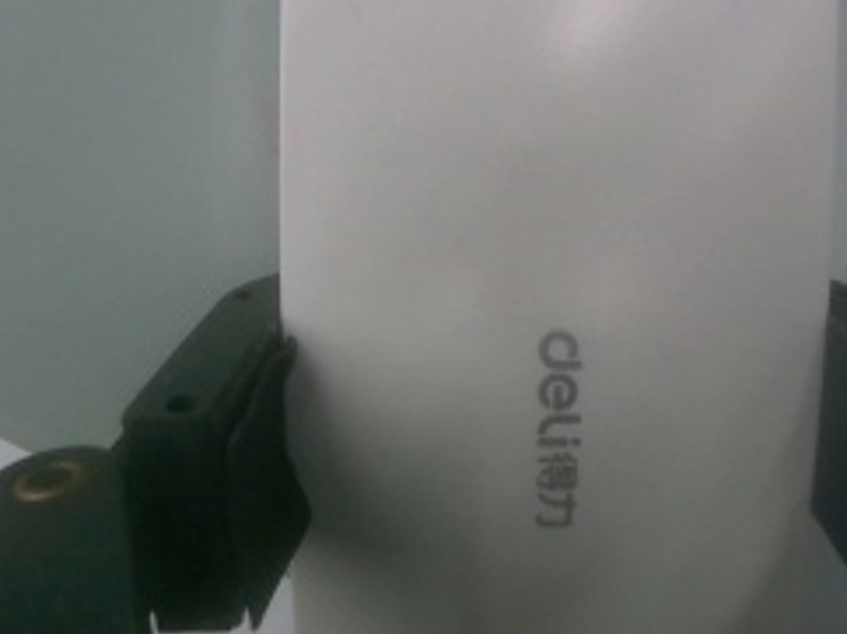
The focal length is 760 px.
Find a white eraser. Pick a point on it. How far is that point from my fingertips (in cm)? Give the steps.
Where the fingertips would meet: pixel (530, 327), depth ≈ 11.4 cm
White eraser: pixel (558, 278), depth ≈ 8.2 cm
Forward = object depth - fingertip depth = 8.2 - 11.4 = -3.2 cm
Right of the fingertips ≈ 0.0 cm
Down from the fingertips ≈ -0.7 cm
Total distance = √(forward² + right² + down²) = √((-3.2)² + 0.0² + (-0.7)²) = 3.3 cm
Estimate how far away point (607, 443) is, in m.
0.084
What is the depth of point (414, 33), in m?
0.081
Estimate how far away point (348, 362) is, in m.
0.085
